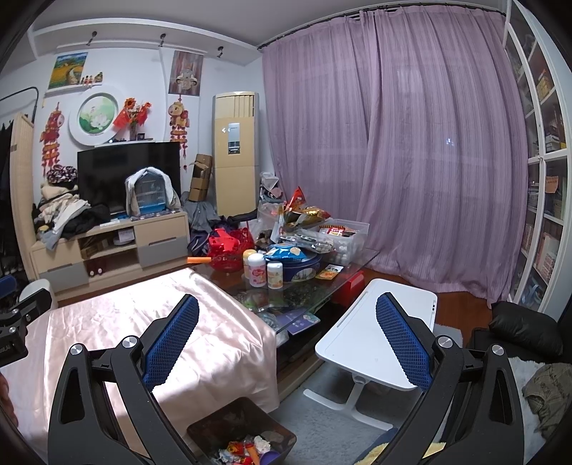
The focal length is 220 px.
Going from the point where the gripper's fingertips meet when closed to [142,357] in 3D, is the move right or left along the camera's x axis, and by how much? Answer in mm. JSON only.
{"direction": "left", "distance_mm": 58}

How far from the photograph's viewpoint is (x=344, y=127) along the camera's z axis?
1.707 meters

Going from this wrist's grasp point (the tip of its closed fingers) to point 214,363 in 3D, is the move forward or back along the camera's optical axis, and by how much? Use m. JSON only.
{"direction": "forward", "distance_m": 0.259}

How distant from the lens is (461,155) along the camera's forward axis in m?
1.100

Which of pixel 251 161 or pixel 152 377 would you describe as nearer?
pixel 152 377

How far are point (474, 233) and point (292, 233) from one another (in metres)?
1.356

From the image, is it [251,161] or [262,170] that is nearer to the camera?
[251,161]

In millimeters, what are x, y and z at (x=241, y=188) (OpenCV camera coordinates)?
(-452, -476, 2182)

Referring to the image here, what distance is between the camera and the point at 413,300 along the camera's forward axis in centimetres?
79.7

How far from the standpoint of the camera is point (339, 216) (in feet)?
6.446

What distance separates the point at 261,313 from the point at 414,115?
166.8 centimetres

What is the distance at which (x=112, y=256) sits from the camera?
1.477 meters

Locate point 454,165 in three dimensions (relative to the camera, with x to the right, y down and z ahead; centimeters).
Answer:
(119.0, -49.0, 115.4)

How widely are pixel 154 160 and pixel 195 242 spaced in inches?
36.94

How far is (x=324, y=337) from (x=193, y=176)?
1.964 meters

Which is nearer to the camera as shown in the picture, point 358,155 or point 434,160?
point 434,160

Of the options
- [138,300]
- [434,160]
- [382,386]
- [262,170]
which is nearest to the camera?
[138,300]

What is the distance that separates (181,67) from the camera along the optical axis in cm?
176.3

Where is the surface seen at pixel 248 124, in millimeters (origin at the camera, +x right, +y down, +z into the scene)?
(-370, -1124, 2016)

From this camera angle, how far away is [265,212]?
1022 millimetres

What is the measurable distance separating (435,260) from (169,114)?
9.311 ft

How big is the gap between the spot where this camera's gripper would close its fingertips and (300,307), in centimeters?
51.5

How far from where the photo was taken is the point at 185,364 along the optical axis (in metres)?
0.373

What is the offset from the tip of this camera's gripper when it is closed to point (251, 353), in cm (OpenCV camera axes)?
(-7.7, 22.8, 30.6)

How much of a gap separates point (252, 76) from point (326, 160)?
167.8 centimetres

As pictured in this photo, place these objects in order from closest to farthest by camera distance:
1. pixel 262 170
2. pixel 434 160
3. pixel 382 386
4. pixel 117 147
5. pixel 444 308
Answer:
pixel 382 386 → pixel 444 308 → pixel 434 160 → pixel 117 147 → pixel 262 170

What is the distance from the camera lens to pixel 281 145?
7.267 ft
